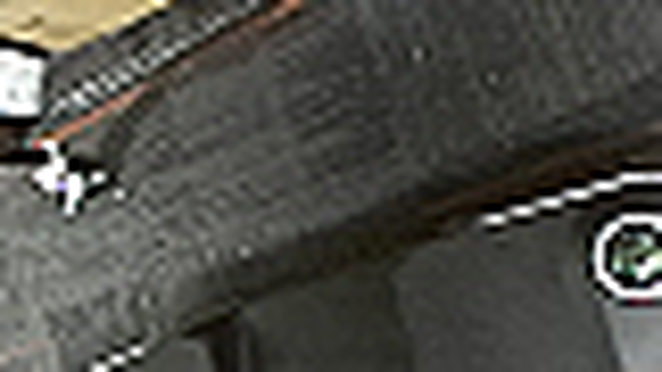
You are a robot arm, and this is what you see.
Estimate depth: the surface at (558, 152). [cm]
Close to 75.2 centimetres.

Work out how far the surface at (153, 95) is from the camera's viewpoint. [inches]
Roughly 39.6 inches.

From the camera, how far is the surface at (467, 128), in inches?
Depth: 31.4 inches.

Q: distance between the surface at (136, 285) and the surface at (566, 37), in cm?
64.3 centimetres

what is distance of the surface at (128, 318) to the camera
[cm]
Estimated at 101.8 centimetres.

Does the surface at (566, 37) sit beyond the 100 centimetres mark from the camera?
No

